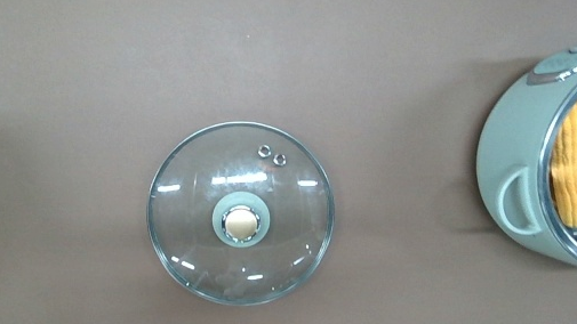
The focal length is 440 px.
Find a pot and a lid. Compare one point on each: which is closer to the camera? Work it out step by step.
Pot: at (519, 168), depth ≈ 44.8 cm
Lid: at (242, 213), depth ≈ 54.2 cm
Compare the depths: 44.8 < 54.2
Answer: pot
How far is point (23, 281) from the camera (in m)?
0.578
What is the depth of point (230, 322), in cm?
59.0
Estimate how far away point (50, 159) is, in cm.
55.4
